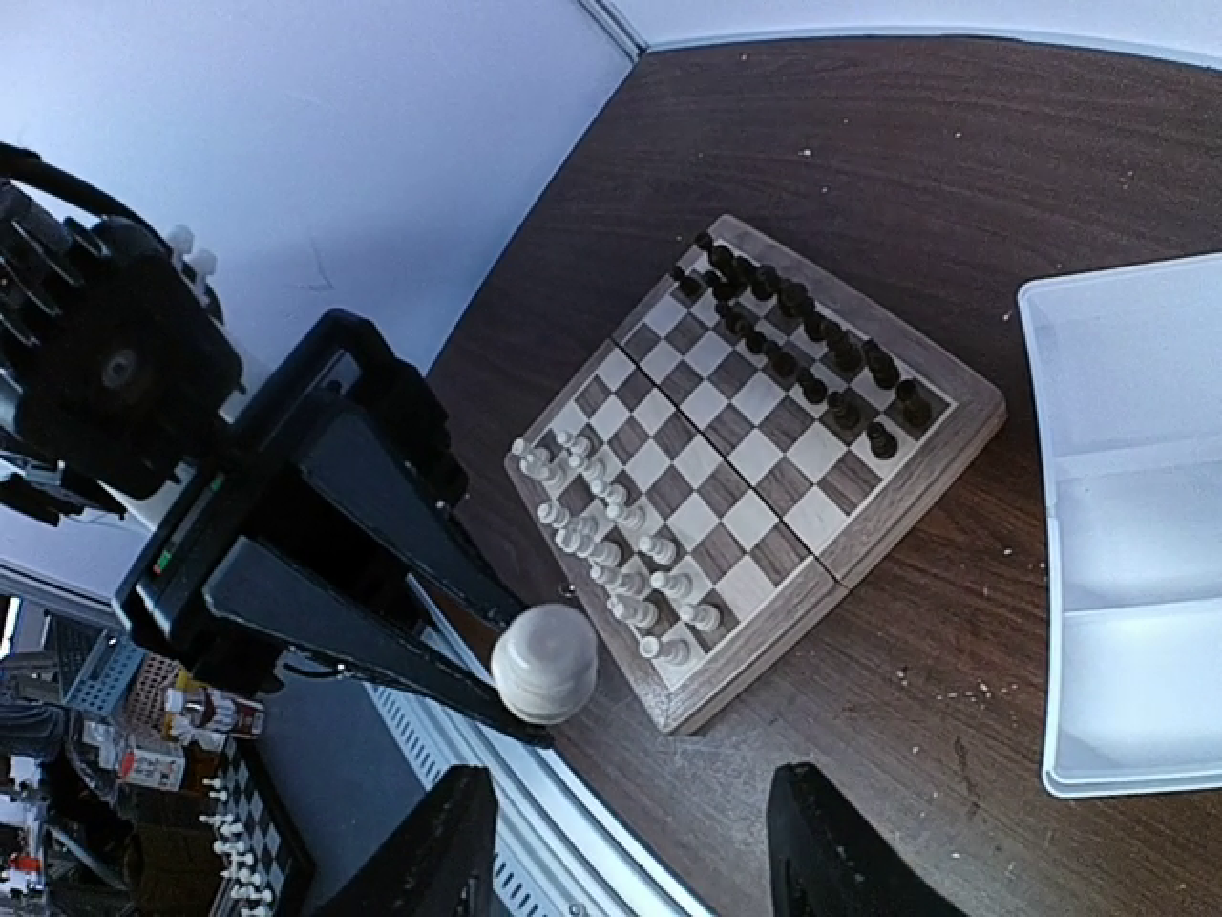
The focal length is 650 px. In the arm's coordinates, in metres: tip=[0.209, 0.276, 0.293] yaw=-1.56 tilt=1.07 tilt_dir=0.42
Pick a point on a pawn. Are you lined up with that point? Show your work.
Pawn: pixel (669, 650)
Where the gripper would land if lowered vertically: (942, 766)
Offset right in the picture ≈ -0.145 m
Offset up in the picture ≈ 0.088 m
Picture right, in the arm's axes = (cos(yaw), sin(yaw)) = (cos(-1.56), sin(-1.56)) = (0.011, -1.000)
Picture up, in the arm's axes = (-sin(yaw), cos(yaw)) = (1.000, 0.011)
Move = offset right × picture right + offset up × picture up = -0.145 × (0.011, -1.000) + 0.088 × (1.000, 0.011) = (0.086, 0.146) m
Target = tip + move = (0.209, 0.276) + (0.086, 0.146) = (0.295, 0.422) m
Distance to move = √(0.086² + 0.146²) = 0.169 m
Lined up (within 0.02 m)? 0.169 ≥ 0.02, so no
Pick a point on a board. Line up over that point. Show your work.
Board: pixel (774, 497)
Where the gripper would land if lowered vertically: (942, 766)
Offset right in the picture ≈ -0.070 m
Offset up in the picture ≈ 0.172 m
Picture right, in the arm's axes = (cos(yaw), sin(yaw)) = (cos(-1.56), sin(-1.56)) = (0.011, -1.000)
Picture up, in the arm's axes = (-sin(yaw), cos(yaw)) = (1.000, 0.011)
Move = offset right × picture right + offset up × picture up = -0.070 × (0.011, -1.000) + 0.172 × (1.000, 0.011) = (0.171, 0.072) m
Target = tip + move = (0.209, 0.276) + (0.171, 0.072) = (0.380, 0.348) m
Distance to move = √(0.171² + 0.072²) = 0.186 m
Lined up before the move (within 0.02 m)? 0.186 ≥ 0.02, so no
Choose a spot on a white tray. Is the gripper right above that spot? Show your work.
White tray: pixel (1121, 342)
Where the gripper would land if lowered vertically: (942, 766)
Offset right in the picture ≈ 0.165 m
Offset up in the picture ≈ 0.203 m
Picture right, in the arm's axes = (cos(yaw), sin(yaw)) = (cos(-1.56), sin(-1.56)) = (0.011, -1.000)
Picture up, in the arm's axes = (-sin(yaw), cos(yaw)) = (1.000, 0.011)
Move = offset right × picture right + offset up × picture up = 0.165 × (0.011, -1.000) + 0.203 × (1.000, 0.011) = (0.205, -0.163) m
Target = tip + move = (0.209, 0.276) + (0.205, -0.163) = (0.414, 0.113) m
Distance to move = √(0.205² + (-0.163)²) = 0.262 m
Lined up (within 0.02 m)? 0.262 ≥ 0.02, so no
